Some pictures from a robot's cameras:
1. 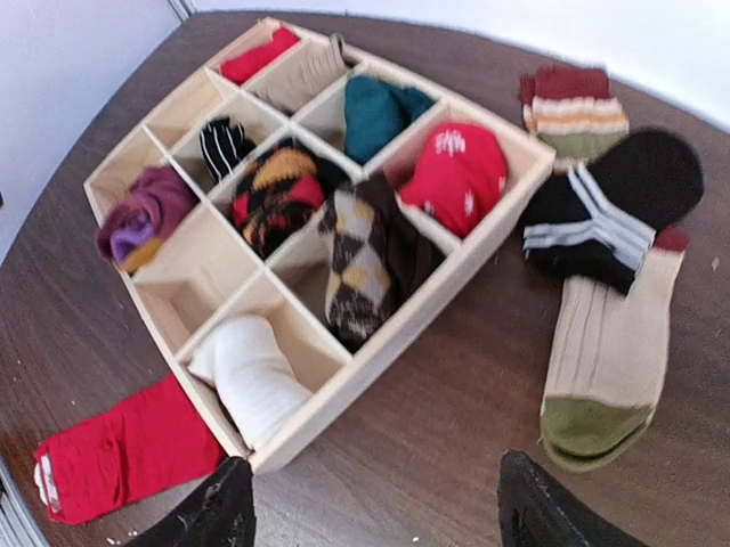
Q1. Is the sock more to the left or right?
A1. right

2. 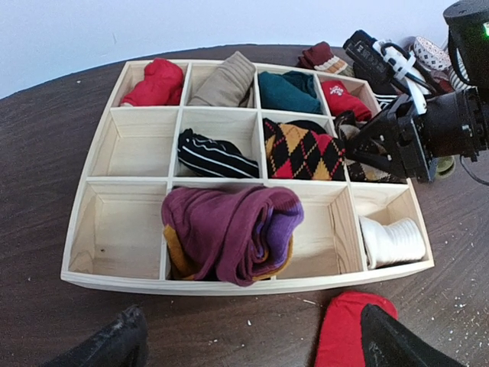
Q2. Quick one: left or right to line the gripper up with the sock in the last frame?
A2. right

